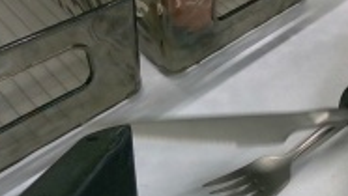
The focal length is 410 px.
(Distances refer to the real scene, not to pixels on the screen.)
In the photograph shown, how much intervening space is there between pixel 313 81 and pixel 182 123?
0.338 ft

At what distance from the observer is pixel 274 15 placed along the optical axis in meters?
0.31

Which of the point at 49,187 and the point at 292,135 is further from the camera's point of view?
the point at 292,135

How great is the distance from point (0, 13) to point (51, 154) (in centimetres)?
12.6

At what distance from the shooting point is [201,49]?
275 millimetres

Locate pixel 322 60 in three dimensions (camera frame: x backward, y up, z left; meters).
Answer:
(-0.288, 0.028, -0.109)

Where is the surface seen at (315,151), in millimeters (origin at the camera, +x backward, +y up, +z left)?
(-238, -33, -87)

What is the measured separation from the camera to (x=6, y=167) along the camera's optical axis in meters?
0.23

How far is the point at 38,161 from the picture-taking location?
0.780 feet

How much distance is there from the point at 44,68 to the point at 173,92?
3.28 inches

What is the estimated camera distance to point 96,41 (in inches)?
8.43

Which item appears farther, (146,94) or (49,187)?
(146,94)

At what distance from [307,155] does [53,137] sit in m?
0.15

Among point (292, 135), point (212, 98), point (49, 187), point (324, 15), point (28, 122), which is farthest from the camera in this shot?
point (324, 15)

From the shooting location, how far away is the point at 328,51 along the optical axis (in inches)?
11.58

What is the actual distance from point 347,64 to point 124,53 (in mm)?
163

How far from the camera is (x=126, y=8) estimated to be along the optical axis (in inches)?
8.39

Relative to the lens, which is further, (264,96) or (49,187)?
(264,96)

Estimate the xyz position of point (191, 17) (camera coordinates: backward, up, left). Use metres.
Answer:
(-0.247, 0.048, -0.011)

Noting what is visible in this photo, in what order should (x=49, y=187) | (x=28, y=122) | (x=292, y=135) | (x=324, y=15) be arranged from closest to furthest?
(x=49, y=187) → (x=28, y=122) → (x=292, y=135) → (x=324, y=15)

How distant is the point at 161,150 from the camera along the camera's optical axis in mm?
242

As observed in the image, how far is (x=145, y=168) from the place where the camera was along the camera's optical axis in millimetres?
235

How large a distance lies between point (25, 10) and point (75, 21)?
5.33 inches
